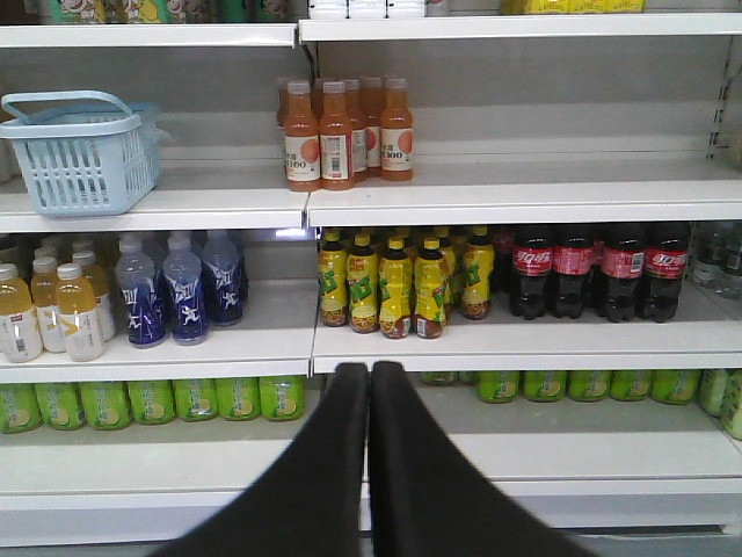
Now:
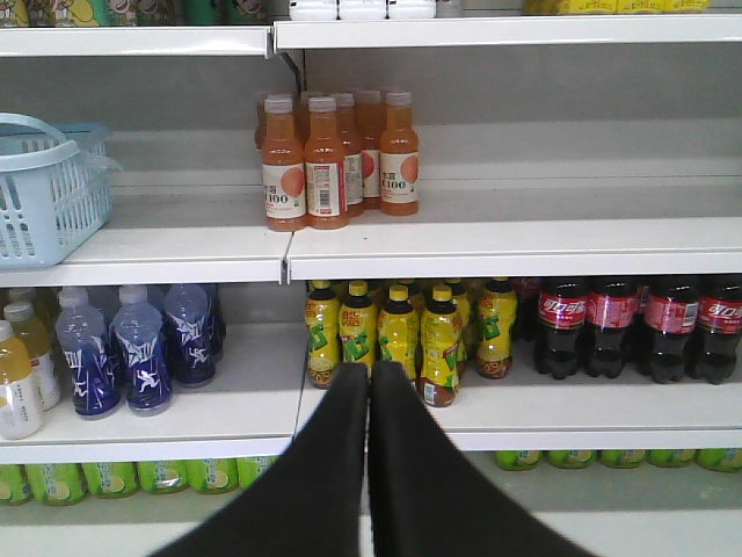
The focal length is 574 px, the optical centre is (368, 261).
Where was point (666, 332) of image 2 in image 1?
[617, 278]
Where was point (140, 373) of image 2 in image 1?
[184, 308]
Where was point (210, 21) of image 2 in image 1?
[242, 20]
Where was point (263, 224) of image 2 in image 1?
[285, 186]
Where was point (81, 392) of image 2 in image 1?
[136, 324]
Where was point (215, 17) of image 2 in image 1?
[244, 17]
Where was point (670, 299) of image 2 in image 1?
[620, 250]
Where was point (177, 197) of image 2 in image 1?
[210, 168]
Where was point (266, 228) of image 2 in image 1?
[287, 189]
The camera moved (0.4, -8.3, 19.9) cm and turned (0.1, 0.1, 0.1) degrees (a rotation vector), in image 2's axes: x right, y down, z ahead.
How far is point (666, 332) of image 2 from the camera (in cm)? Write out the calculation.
In image 1: (617, 278)
Lens distortion: small
Without the rotation = (617, 278) rotated by (-0.1, -0.1, -0.1) degrees = (616, 279)
Shift in y = 279 - 332 = -53 px
Pixels from centre = 279 - 261 = 18 px
Depth = (focal length * move down - pixels from centre * move ahead) / shift = (574 * (-8.3) - 18 * 19.9) / (-53) = (-4764.2 - 358.2) / (-53) = -5122.4 / (-53) = 96.6 cm
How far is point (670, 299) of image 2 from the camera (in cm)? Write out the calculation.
In image 1: (620, 250)
Lens distortion: small
Without the rotation = (620, 250) rotated by (-0.1, -0.1, -0.1) degrees = (619, 251)
Shift in x = 619 - 670 = -51 px
Pixels from centre = 619 - 368 = 251 px
Depth = (focal length * move right - pixels from centre * move ahead) / shift = (574 * 0.4 - 251 * 19.9) / (-51) = (229.6 - 4994.9) / (-51) = -4765.3 / (-51) = 93.4 cm
